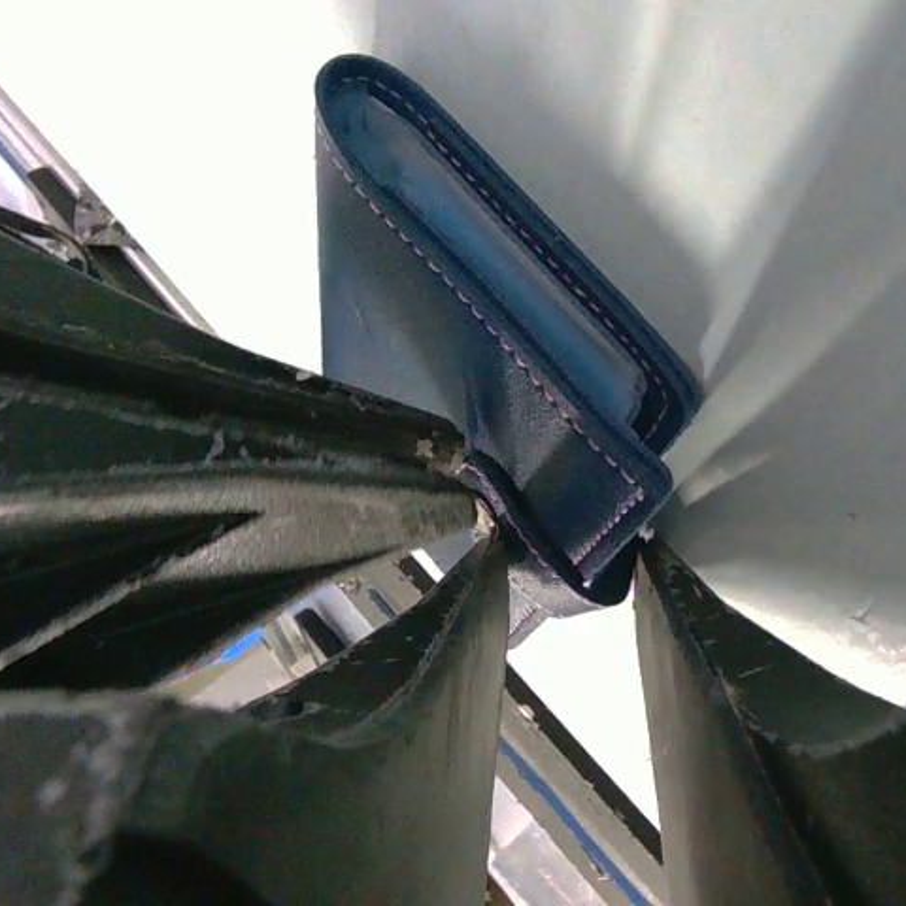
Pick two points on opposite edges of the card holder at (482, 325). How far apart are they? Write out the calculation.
Real span ≈ 7.7 cm
Edges: (317, 119), (635, 544)
Span in pixels = √((635 − 317)² + (544 − 119)²) = 531 px
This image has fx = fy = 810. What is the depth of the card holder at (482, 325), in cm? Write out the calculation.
Depth = focal length × real span ÷ span in pixels = 810 × 7.7 ÷ 531 = 11.7 cm
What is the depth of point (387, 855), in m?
0.060
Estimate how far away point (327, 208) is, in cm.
13.2
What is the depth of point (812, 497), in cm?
10.7
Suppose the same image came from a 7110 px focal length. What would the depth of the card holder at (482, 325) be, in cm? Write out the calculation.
Depth = focal length × real span ÷ span in pixels = 7110 × 7.7 ÷ 531 = 103.1 cm
